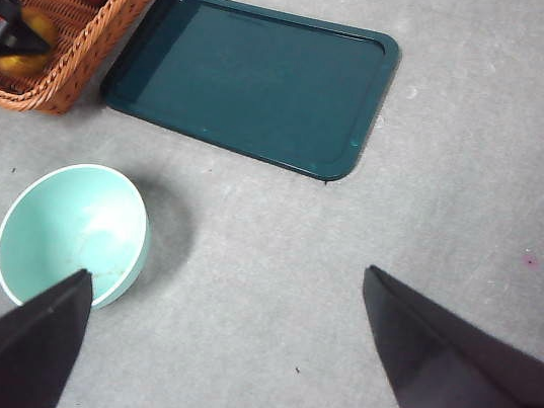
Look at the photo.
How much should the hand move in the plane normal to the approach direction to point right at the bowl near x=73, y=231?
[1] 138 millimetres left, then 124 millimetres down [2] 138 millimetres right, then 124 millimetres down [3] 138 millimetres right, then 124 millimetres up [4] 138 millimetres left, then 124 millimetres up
1
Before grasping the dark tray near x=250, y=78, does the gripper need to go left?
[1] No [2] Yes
1
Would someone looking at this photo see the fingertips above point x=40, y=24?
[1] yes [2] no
2
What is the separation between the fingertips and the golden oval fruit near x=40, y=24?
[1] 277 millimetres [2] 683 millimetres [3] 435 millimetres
3
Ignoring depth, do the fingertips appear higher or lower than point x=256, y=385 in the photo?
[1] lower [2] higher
2
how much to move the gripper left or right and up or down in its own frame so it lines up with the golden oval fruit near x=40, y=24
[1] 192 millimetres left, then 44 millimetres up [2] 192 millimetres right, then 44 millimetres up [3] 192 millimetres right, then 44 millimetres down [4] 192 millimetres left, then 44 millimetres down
1
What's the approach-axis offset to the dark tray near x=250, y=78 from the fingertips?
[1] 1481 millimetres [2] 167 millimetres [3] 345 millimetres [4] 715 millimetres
3
